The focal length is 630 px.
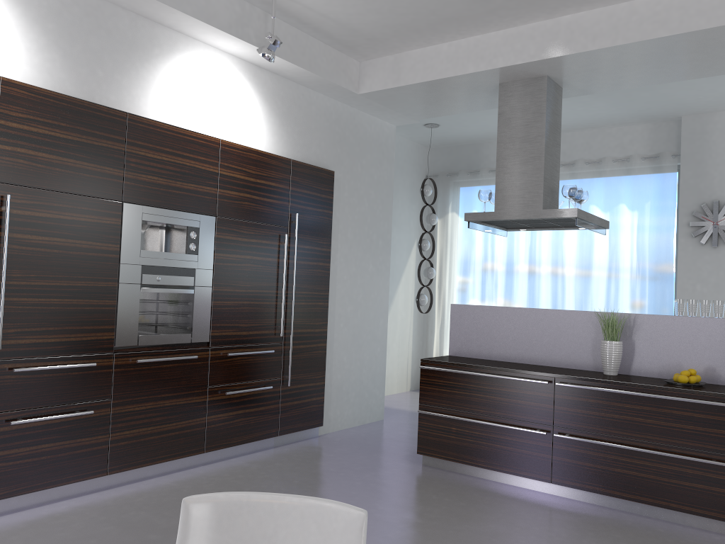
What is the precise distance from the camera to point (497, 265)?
841 centimetres

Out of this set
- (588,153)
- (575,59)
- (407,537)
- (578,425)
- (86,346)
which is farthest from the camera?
(588,153)

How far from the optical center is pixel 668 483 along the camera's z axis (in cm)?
396

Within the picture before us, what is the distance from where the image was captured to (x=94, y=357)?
13.2ft

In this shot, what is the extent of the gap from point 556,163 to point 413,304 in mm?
3923

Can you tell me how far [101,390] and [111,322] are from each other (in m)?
0.44

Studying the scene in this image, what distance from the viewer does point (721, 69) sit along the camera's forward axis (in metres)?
4.84

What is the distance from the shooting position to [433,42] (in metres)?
5.31

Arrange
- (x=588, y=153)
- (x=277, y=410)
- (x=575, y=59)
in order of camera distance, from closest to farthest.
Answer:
1. (x=575, y=59)
2. (x=277, y=410)
3. (x=588, y=153)

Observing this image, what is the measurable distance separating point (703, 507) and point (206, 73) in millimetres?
4504

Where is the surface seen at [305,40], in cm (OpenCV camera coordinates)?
(-47, -193, 523)

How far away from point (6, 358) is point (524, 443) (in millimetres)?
3416

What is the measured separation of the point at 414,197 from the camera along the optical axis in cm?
885

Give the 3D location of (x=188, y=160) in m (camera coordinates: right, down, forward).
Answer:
(-1.27, -0.81, 4.59)

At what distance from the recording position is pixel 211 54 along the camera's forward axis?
4.81m

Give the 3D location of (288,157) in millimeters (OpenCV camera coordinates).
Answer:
(-651, -1006, 5524)

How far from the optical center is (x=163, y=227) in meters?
4.74

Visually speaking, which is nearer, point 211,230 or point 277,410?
point 211,230

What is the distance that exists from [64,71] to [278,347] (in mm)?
2653

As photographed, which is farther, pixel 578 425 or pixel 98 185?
pixel 578 425

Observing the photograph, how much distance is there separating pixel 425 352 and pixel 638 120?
4105 millimetres

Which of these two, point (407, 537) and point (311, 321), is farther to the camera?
point (311, 321)

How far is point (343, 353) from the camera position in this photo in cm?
620
